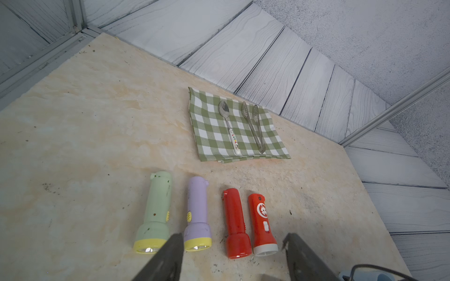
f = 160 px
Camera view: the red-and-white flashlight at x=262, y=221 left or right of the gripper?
Right.

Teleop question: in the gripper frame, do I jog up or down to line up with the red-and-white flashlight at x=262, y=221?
Down.

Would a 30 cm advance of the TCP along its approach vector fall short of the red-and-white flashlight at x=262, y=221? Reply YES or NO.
NO.

